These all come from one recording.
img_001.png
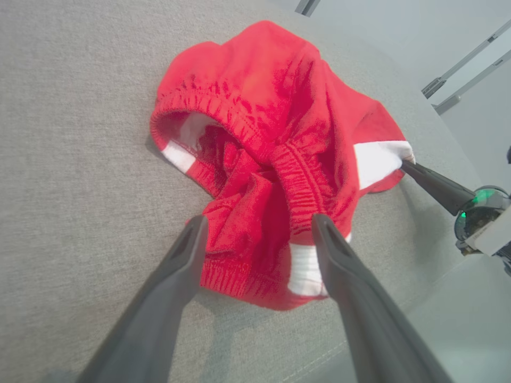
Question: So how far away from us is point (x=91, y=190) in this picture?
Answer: 149mm

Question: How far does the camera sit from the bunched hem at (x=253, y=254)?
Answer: 136mm

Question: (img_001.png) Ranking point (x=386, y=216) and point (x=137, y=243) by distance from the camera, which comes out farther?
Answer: Point (x=386, y=216)

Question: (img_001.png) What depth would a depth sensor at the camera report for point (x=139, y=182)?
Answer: 163mm

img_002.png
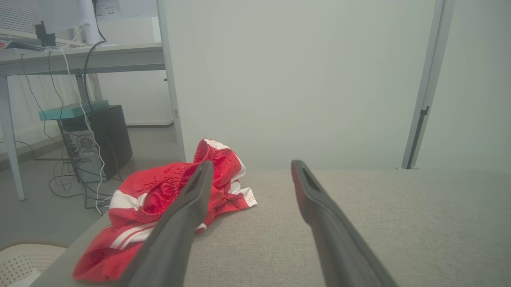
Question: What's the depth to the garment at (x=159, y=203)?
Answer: 277mm

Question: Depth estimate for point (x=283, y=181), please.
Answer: 476mm

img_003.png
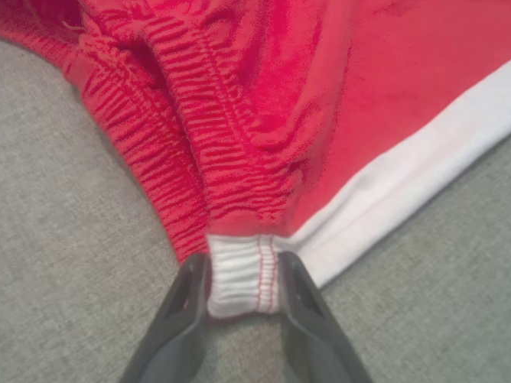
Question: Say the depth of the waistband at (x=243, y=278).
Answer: 95mm

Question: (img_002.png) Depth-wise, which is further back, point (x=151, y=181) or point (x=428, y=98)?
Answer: Point (x=428, y=98)

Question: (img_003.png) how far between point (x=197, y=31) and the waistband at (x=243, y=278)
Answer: 74mm

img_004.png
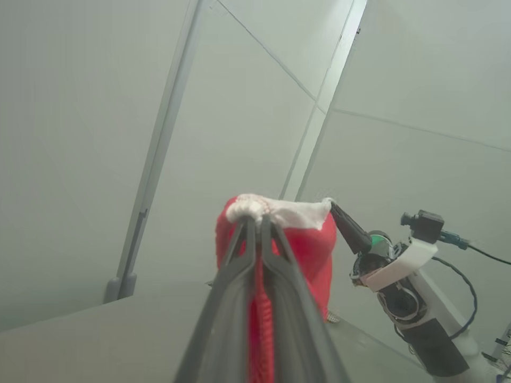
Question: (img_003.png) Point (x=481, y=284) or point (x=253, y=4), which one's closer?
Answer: Point (x=481, y=284)

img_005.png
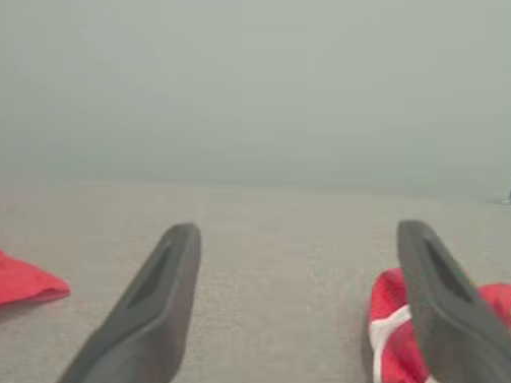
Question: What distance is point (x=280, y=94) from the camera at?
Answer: 757mm

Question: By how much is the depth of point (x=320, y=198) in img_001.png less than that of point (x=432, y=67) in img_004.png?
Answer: 807mm

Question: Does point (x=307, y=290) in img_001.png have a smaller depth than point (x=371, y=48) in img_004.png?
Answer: Yes

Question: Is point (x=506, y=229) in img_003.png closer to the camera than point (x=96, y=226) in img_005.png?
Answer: Yes

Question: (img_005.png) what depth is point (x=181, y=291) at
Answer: 87mm

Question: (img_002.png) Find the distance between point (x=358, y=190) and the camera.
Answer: 418mm

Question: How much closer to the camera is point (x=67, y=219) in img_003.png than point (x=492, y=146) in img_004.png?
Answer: 725mm

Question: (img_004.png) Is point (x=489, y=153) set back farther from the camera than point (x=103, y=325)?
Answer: Yes

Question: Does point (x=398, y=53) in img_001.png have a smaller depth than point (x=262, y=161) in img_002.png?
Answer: No

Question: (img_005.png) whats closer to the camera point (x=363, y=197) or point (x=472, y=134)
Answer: Point (x=363, y=197)

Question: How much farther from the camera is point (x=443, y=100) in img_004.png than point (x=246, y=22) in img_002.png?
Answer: 237mm

